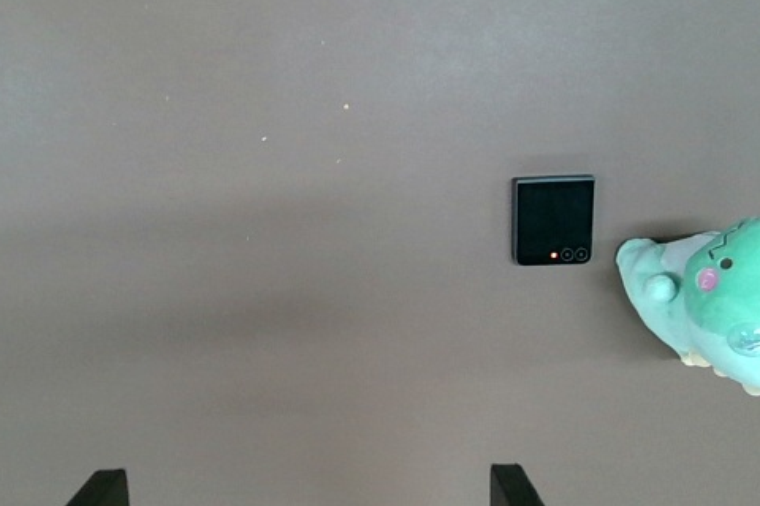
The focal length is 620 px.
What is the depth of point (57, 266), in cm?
61.5
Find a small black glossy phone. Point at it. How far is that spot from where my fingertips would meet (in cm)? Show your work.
Where the fingertips would meet: at (310, 478), depth ≈ 16.4 cm
Small black glossy phone: at (553, 206), depth ≈ 56.5 cm
Forward = object depth - fingertip depth = 56.5 - 16.4 = 40.1 cm
Right of the fingertips ≈ 19.8 cm
Down from the fingertips ≈ -10.5 cm
Total distance = √(forward² + right² + down²) = √(40.1² + 19.8² + (-10.5)²) = 45.9 cm
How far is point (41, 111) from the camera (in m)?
0.580
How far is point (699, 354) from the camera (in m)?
0.521
